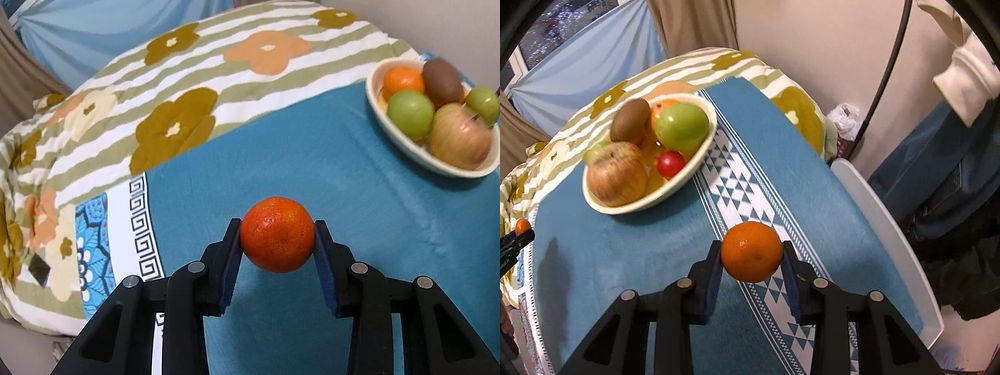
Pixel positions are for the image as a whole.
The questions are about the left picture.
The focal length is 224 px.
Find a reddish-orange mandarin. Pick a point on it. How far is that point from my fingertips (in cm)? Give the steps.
Where the fingertips would meet: at (277, 227), depth: about 13.1 cm
Reddish-orange mandarin: at (277, 249), depth: about 9.1 cm
Ahead = object depth - fingertip depth = 9.1 - 13.1 = -4.0 cm
Right of the fingertips: about 0.0 cm
Down from the fingertips: about 0.0 cm
Distance = sqrt(ahead^2 + right^2 + down^2) = sqrt((-4.0)^2 + 0.0^2 + 0.0^2) = 4.0 cm
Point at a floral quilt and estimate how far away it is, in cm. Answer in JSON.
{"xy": [171, 91], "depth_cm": 59.1}
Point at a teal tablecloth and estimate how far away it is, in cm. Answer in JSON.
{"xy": [353, 208], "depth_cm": 18.8}
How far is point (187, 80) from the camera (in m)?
0.61
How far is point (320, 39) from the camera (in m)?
0.69
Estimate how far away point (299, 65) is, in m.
0.62
